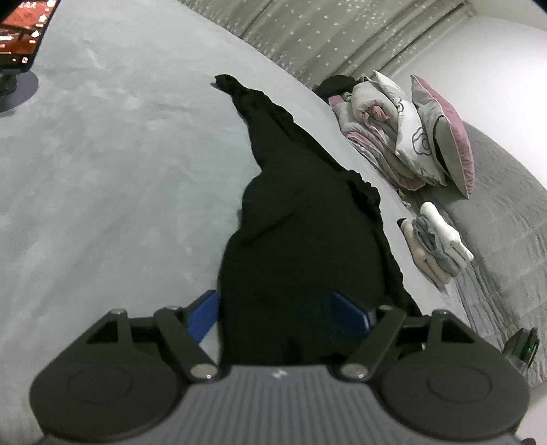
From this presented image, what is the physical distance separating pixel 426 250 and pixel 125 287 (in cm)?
67.2

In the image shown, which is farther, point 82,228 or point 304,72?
point 304,72

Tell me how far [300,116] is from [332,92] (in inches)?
55.03

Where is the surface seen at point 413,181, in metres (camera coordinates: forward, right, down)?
(1.112, 0.658, -0.264)

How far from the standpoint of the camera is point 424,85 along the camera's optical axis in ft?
3.381

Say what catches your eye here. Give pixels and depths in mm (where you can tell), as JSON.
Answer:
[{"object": "lit screen", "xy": [24, 30]}, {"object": "rolled quilt", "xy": [370, 102], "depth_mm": 969}, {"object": "long black garment", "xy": [301, 219]}, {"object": "grey bed", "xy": [119, 170], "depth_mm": 155}]

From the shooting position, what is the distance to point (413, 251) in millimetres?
627

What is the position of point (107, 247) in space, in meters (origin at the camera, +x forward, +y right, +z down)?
(0.121, -0.100, 0.007)

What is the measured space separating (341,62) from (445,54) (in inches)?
44.67

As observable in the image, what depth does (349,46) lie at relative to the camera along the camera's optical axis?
1888 millimetres

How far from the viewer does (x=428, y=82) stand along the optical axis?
5.704 feet

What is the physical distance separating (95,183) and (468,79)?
244.5 cm

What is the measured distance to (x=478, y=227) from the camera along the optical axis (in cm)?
83.3

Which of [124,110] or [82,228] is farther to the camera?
[124,110]

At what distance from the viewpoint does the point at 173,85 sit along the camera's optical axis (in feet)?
0.930

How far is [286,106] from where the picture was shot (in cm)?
62.3

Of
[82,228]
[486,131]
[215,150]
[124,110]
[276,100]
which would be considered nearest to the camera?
[82,228]

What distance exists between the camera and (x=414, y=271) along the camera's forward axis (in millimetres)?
556
